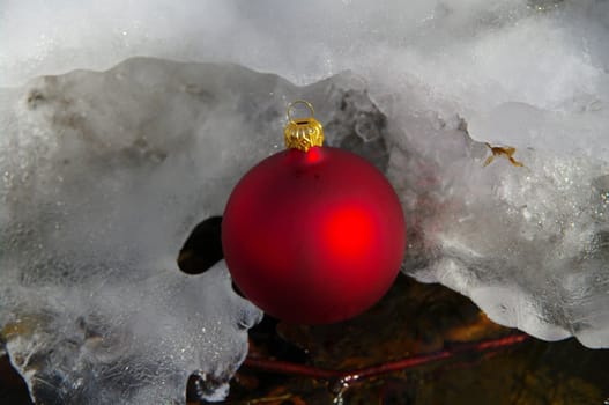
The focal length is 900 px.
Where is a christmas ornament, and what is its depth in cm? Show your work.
Position in the image: (312, 230)
Endpoints: (294, 103), (326, 321)
Apparent span = √((326 - 294)² + (321 - 103)²) = 220 px
Physical span ≈ 7.1 cm
Distance from the camera = focal length · physical span / apparent span = 900 · 7.1 / 220 = 29.0 cm
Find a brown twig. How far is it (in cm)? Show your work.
Position in the image: (385, 366)
Endpoints: (244, 366), (526, 338)
Apparent span = √((526 - 244)² + (366 - 338)²) = 283 px
Physical span ≈ 10.3 cm
Distance from the camera = focal length · physical span / apparent span = 900 · 10.3 / 283 = 32.8 cm
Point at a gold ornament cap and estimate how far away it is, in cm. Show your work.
Position in the image: (303, 129)
Endpoints: (298, 100), (306, 151)
Apparent span = √((306 - 298)² + (151 - 100)²) = 52 px
Physical span ≈ 1.7 cm
Distance from the camera = focal length · physical span / apparent span = 900 · 1.7 / 52 = 29.4 cm
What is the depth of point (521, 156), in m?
0.327
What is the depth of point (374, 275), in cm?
29.6
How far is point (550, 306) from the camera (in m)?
0.319
